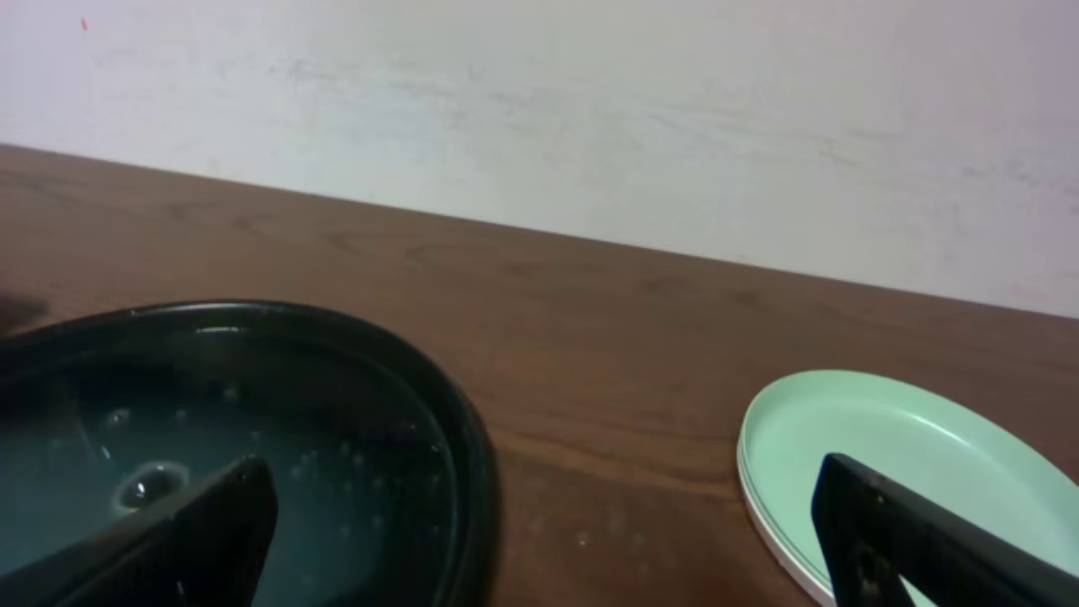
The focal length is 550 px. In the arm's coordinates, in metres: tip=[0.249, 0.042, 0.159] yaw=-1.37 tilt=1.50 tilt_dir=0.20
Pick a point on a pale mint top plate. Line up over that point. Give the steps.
Pale mint top plate: pixel (912, 456)
Going straight down, the gripper lands: below the picture
Offset right in the picture ≈ 0.241 m
Offset up in the picture ≈ 0.184 m
Picture right, in the arm's axes = (cos(yaw), sin(yaw)) = (cos(-1.37), sin(-1.37)) = (0.199, -0.980)
Picture up, in the arm's axes = (-sin(yaw), cos(yaw)) = (0.980, 0.199)
Move = offset right × picture right + offset up × picture up = 0.241 × (0.199, -0.980) + 0.184 × (0.980, 0.199) = (0.228, -0.200) m
Target = tip + move = (0.249, 0.042) + (0.228, -0.200) = (0.477, -0.158) m
Length of the move = √(0.228² + (-0.200)²) = 0.303 m
Already lined up (within 0.02 m)? 0.303 ≥ 0.02, so no
